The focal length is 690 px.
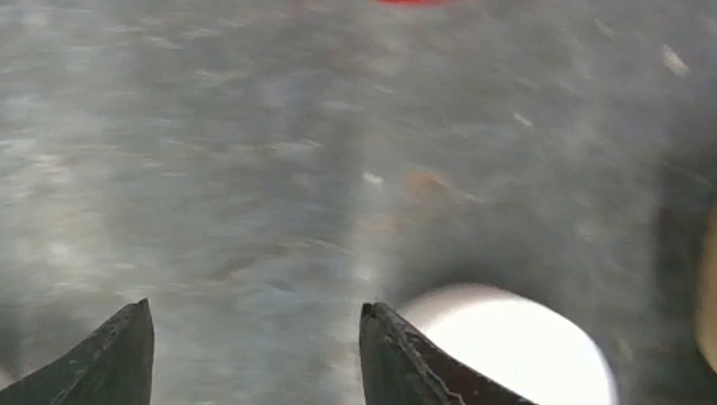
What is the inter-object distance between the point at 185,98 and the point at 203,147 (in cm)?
2.4

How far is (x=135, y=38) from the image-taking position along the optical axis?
0.31 meters

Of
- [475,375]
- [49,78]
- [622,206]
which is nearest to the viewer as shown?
[475,375]

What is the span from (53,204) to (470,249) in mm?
198

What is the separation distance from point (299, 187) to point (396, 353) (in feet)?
0.70

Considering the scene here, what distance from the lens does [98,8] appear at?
0.31 m

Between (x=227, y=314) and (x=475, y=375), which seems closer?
(x=475, y=375)

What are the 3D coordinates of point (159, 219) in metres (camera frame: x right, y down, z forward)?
(-0.094, 0.008, 0.314)

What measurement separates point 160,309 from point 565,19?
0.23m

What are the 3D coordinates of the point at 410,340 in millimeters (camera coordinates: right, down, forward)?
(9, 24, 119)

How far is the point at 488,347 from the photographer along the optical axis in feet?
0.92

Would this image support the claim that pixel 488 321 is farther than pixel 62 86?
No

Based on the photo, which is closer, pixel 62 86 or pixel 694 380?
pixel 62 86

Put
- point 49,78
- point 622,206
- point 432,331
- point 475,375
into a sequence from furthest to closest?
point 622,206, point 49,78, point 432,331, point 475,375

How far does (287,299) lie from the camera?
1.052ft

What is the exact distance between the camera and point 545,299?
13.06 inches

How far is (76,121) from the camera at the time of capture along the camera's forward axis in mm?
308

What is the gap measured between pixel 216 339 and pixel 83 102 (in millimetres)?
128

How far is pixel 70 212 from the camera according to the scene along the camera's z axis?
309 millimetres

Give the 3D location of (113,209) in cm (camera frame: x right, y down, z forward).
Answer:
(-11.6, 0.3, 31.1)

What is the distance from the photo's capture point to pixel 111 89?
309mm

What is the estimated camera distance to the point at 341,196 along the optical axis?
1.053 feet

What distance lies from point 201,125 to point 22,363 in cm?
14.5
